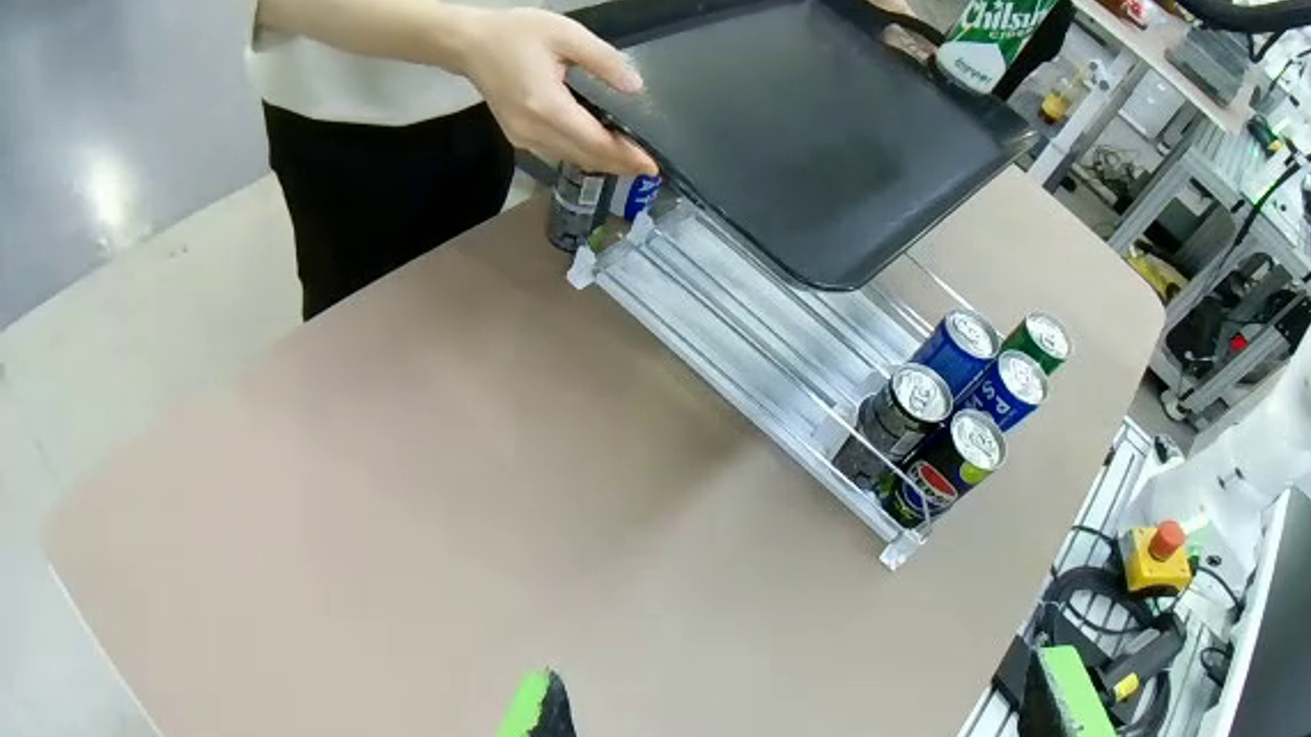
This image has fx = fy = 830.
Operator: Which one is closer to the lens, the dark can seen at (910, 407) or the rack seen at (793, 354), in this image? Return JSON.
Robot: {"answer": "dark can"}
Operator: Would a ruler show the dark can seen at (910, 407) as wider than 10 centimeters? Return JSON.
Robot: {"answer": false}
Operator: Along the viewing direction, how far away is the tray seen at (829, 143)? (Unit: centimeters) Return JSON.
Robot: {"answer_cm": 59.6}
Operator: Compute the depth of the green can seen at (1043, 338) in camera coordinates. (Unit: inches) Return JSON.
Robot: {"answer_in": 26.6}
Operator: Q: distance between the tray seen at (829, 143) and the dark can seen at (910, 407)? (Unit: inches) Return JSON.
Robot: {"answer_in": 8.2}
